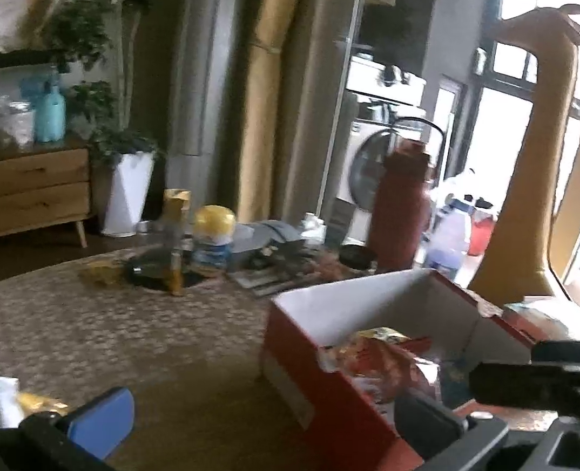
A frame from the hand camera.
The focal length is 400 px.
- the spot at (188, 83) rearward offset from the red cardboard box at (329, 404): 4.3 ft
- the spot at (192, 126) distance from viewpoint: 5.6 ft
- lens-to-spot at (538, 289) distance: 2.8 ft
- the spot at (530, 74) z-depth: 7.3 ft
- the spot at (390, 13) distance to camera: 7.2 ft
